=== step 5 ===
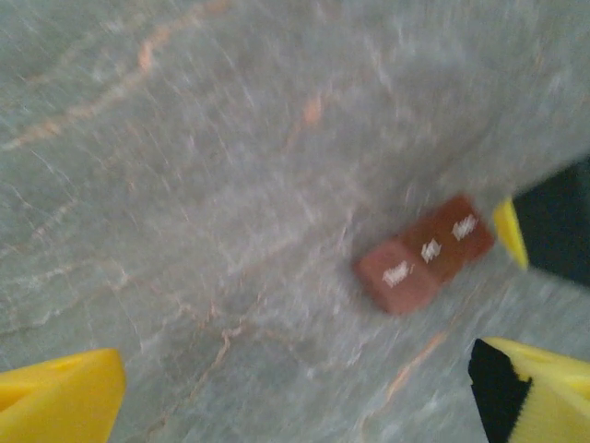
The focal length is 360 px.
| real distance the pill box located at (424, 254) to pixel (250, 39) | 18 centimeters |
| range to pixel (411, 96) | 26 centimeters |
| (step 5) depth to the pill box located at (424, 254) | 21 centimeters |
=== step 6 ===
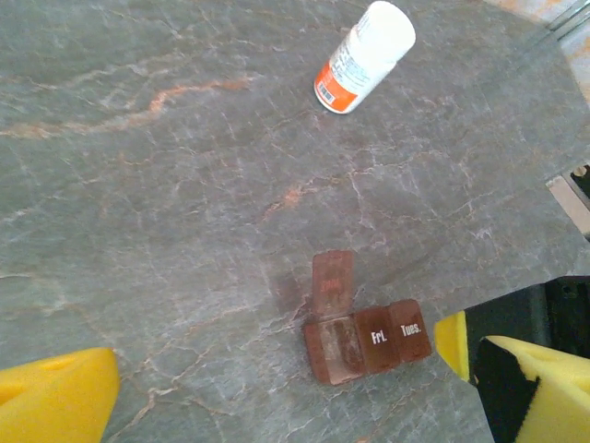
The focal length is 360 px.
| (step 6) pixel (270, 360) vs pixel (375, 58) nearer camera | pixel (270, 360) |
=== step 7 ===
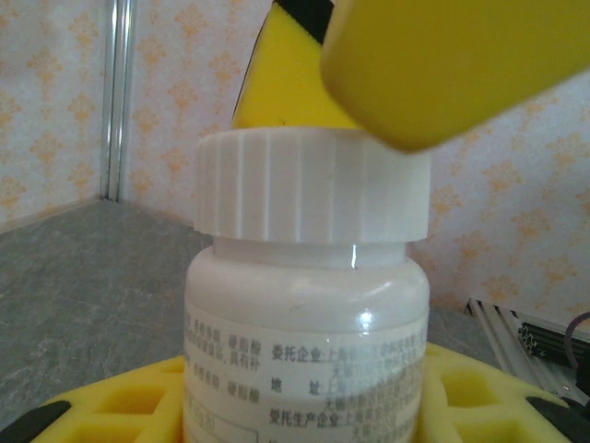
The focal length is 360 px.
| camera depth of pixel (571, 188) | 56 centimeters |
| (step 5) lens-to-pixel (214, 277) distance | 21 centimeters |
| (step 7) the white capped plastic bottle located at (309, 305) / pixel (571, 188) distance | 67 centimeters |
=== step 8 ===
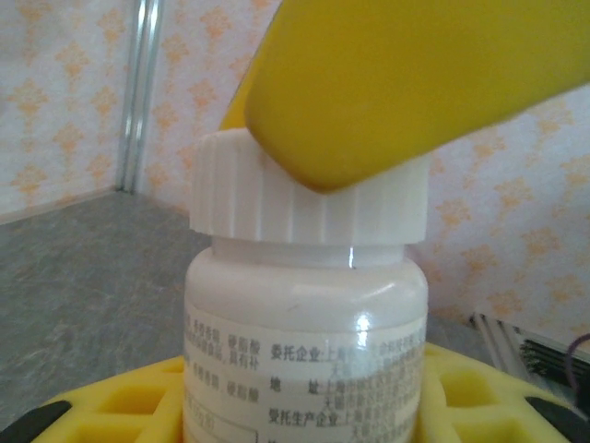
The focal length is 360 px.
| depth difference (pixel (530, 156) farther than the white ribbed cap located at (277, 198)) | 51 centimeters |
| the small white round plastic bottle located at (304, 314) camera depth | 5 centimeters |
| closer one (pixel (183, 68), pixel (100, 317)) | pixel (100, 317) |
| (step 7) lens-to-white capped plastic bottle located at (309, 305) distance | 5 centimeters |
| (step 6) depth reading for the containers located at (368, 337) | 23 centimeters |
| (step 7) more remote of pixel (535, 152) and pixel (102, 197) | pixel (102, 197) |
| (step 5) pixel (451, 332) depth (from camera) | 23 centimeters |
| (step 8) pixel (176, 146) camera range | 72 centimeters |
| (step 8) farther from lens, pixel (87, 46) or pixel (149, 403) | pixel (87, 46) |
